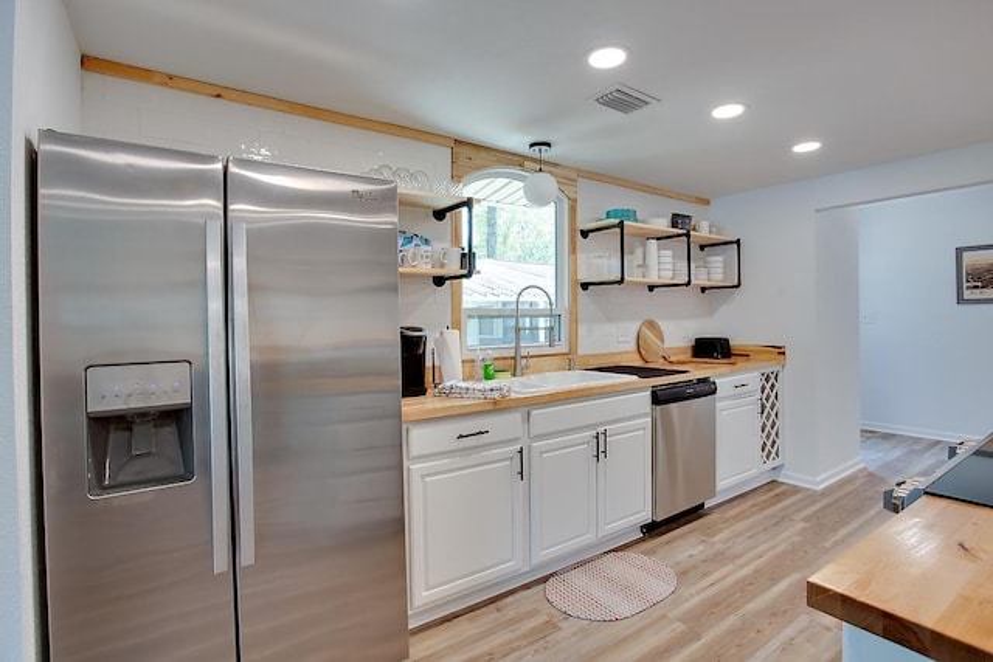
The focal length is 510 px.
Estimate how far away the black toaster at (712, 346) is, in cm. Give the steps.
Endpoints: (692, 348), (731, 348)
Physical span ≈ 31.8 cm
Apparent span = 731 − 692 = 39 px
Depth = focal length × physical span ÷ apparent span = 510 × 31.8 ÷ 39 = 415.8 cm
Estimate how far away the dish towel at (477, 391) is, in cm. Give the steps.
Endpoints: (434, 390), (510, 390)
Physical span ≈ 34.4 cm
Apparent span = 510 − 434 = 76 px
Depth = focal length × physical span ÷ apparent span = 510 × 34.4 ÷ 76 = 230.8 cm
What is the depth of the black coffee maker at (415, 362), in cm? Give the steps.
Endpoints: (413, 326), (413, 397)
Physical span ≈ 32.4 cm
Apparent span = 397 − 326 = 71 px
Depth = focal length × physical span ÷ apparent span = 510 × 32.4 ÷ 71 = 232.7 cm
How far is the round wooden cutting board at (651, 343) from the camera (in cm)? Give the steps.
Endpoints: (645, 319), (657, 362)
Physical span ≈ 33.8 cm
Apparent span = √((657 − 645)² + (362 − 319)²) = 45 px
Depth = focal length × physical span ÷ apparent span = 510 × 33.8 ÷ 45 = 383.1 cm
